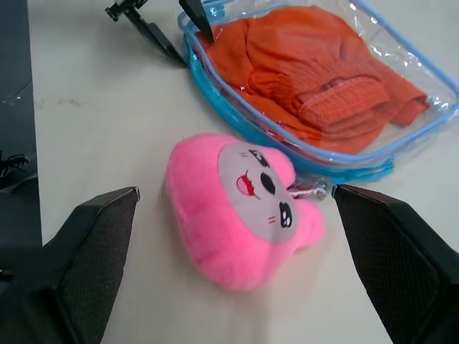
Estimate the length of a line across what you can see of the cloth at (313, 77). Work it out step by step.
Actual span ≈ 17.8 cm
Endpoints: (248, 18), (377, 135)
Span in the image = sqrt((377 - 248)^2 + (135 - 18)^2) = 174 px
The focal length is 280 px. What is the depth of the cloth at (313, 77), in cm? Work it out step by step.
Depth = focal length * actual span / span in the image = 280 * 17.8 / 174 = 28.6 cm
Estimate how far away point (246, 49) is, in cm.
27.5
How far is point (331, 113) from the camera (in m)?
0.24
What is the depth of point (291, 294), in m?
0.18
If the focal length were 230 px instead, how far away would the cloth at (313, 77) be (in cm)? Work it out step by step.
Depth = focal length * actual span / span in the image = 230 * 17.8 / 174 = 23.5 cm
